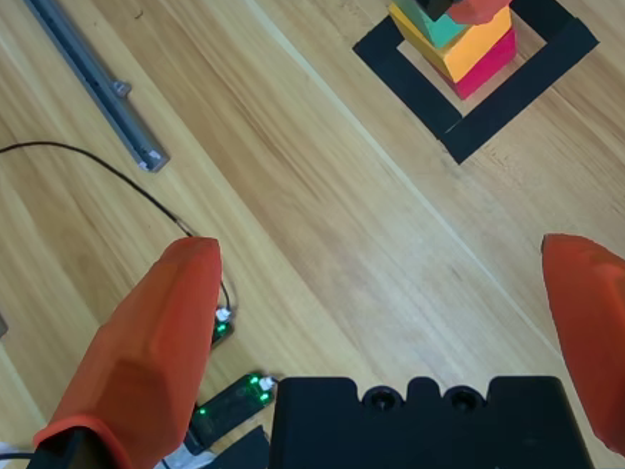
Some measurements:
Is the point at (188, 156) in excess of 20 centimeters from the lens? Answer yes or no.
Yes.

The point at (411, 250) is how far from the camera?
33.1 centimeters.

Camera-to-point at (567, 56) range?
30.2 centimeters.

